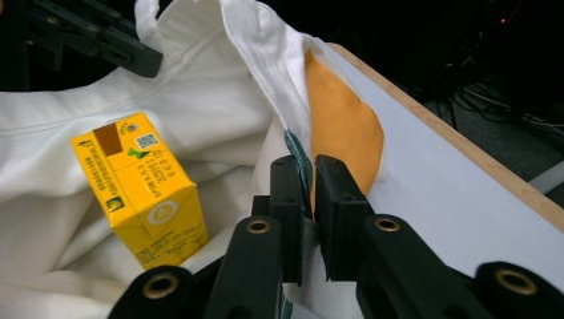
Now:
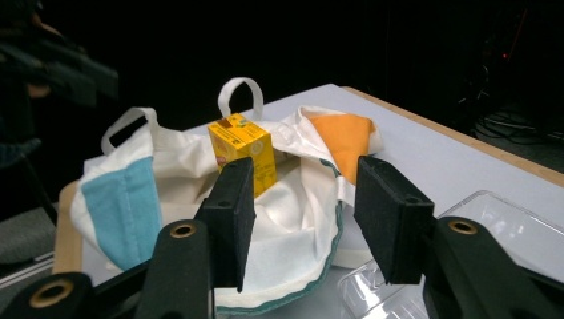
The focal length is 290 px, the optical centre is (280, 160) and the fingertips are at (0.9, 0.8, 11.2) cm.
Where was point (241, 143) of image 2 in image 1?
[125, 210]
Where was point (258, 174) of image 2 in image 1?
[171, 245]
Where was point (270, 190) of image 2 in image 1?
[192, 261]
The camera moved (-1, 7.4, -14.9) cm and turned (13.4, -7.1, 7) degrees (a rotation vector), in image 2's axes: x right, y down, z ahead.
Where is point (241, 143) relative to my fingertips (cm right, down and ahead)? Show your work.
Match in image 1: (125, 210)
Lens distortion: small
Corrected for the turn = (125, 210) rotated by (-13.4, 7.1, -7) degrees = (170, 296)
Disparity in y = 296 - 143 = 153 px
Pixels from centre = 296 - 160 = 136 px
Depth = (focal length * move down - pixels from centre * move ahead) / disparity = (290 * 7.4 - 136 * (-14.9)) / 153 = (2146 - (-2026.4)) / 153 = 4172.4 / 153 = 27.3 cm
Right of the camera = (x - centre x) * depth / focal length = (241 - 280) * 27.3 / 290 = -3.7 cm
Down from the camera = (y - centre y) * depth / focal length = (143 - 160) * 27.3 / 290 = -1.6 cm
Offset = (right, down, depth) - fingertips = (-3.7, -1.6, 27.3) - (0.9, 0.8, 11.2) = (-4.6, -2.4, 16.1) cm
Would the fingertips close on that exact spot? no
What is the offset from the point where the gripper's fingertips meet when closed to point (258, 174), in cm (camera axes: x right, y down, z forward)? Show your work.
Match in image 1: (171, 245)
Lens distortion: small
Corrected for the turn = (171, 245) rotated by (-13.4, 7.1, -7) degrees = (217, 332)
Disparity in y = 332 - 174 = 158 px
Pixels from centre = 332 - 160 = 172 px
Depth = (focal length * move down - pixels from centre * move ahead) / disparity = (290 * 7.4 - 172 * (-14.9)) / 158 = (2146 - (-2562.8)) / 158 = 4708.8 / 158 = 29.8 cm
Right of the camera = (x - centre x) * depth / focal length = (258 - 280) * 29.8 / 290 = -2.3 cm
Down from the camera = (y - centre y) * depth / focal length = (174 - 160) * 29.8 / 290 = 1.4 cm
Offset = (right, down, depth) - fingertips = (-2.3, 1.4, 29.8) - (0.9, 0.8, 11.2) = (-3.2, 0.6, 18.6) cm
Would the fingertips close on that exact spot? no
